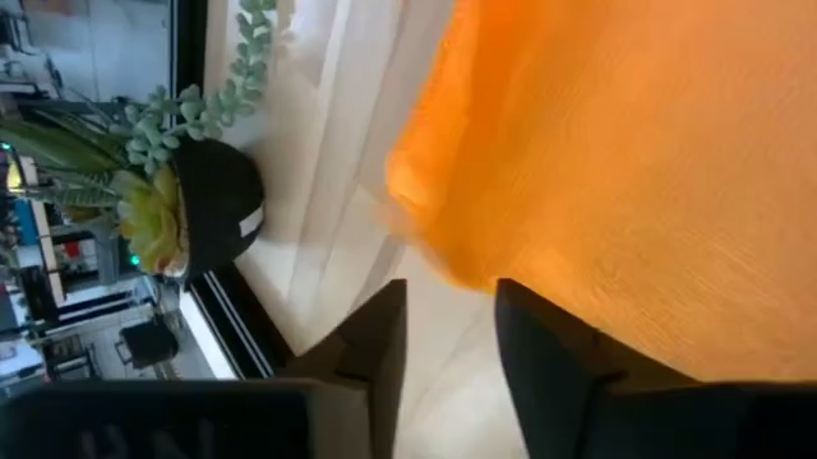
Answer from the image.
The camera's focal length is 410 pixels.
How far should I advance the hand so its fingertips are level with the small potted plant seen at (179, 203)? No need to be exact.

134 millimetres

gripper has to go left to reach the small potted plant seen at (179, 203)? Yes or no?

yes

